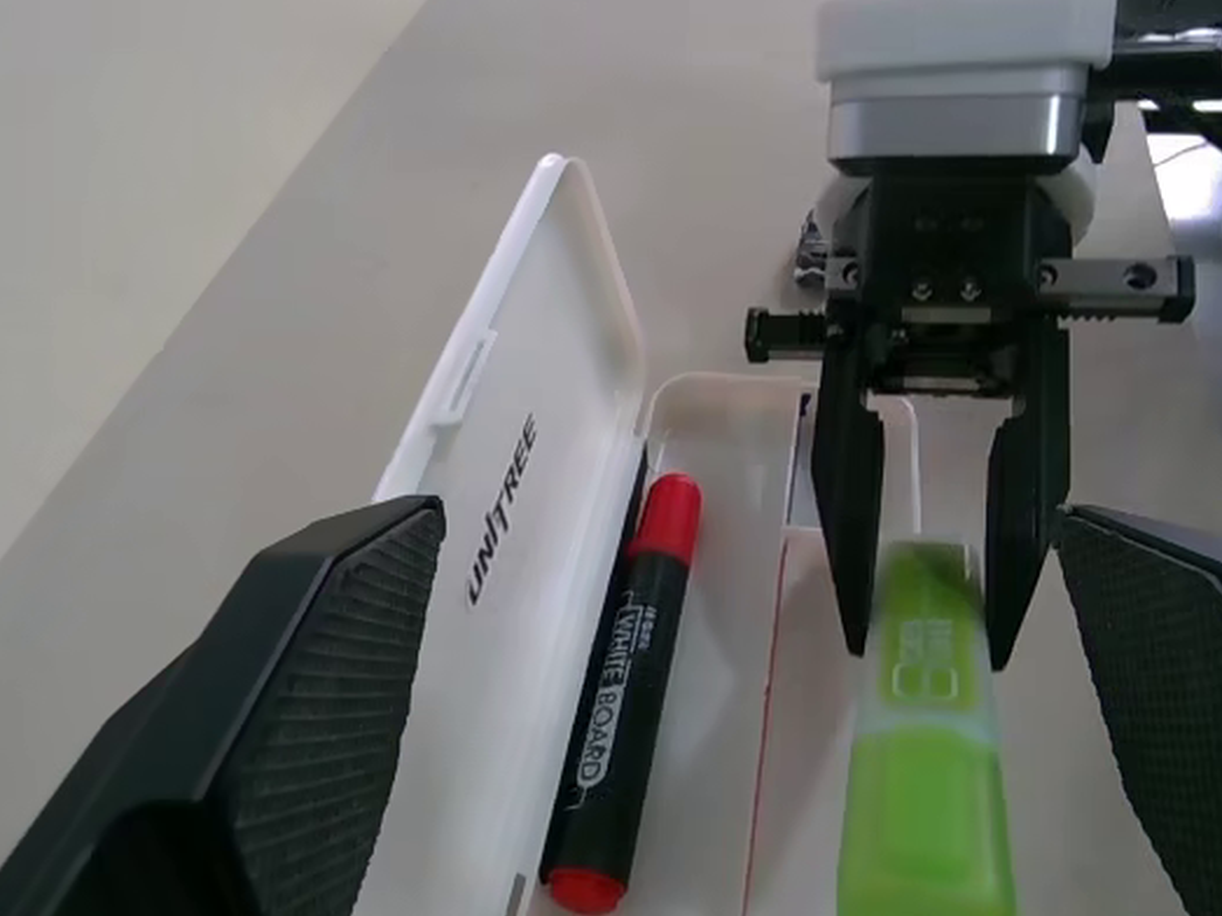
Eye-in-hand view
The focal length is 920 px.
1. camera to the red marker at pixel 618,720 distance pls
20.9cm.
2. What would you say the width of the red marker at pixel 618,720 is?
1.9cm.
